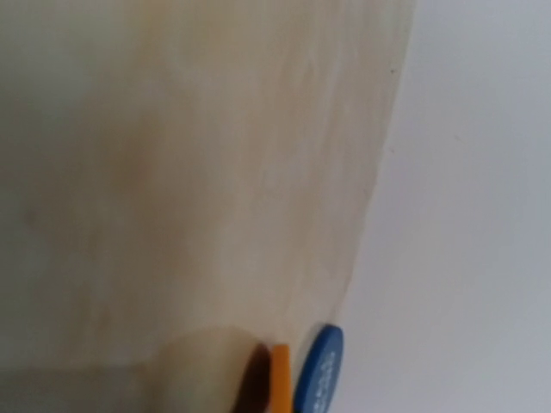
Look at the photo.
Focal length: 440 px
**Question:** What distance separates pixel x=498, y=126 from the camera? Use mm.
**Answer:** 221mm.

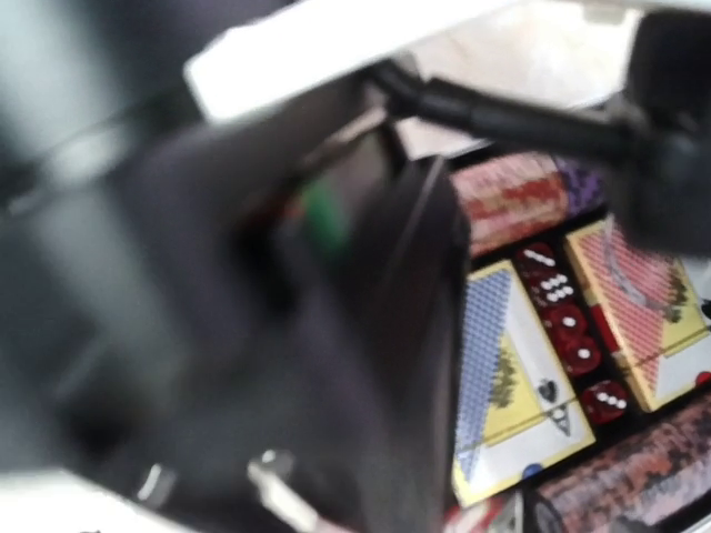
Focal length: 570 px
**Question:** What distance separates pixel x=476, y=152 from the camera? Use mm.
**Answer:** 259mm.

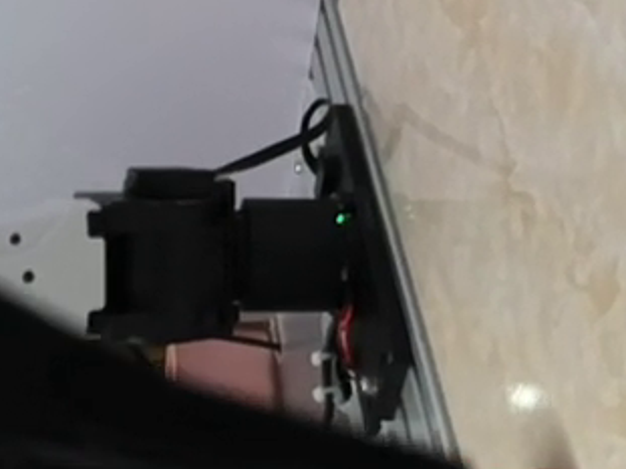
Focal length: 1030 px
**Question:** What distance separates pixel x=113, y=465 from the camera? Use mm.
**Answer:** 103mm.

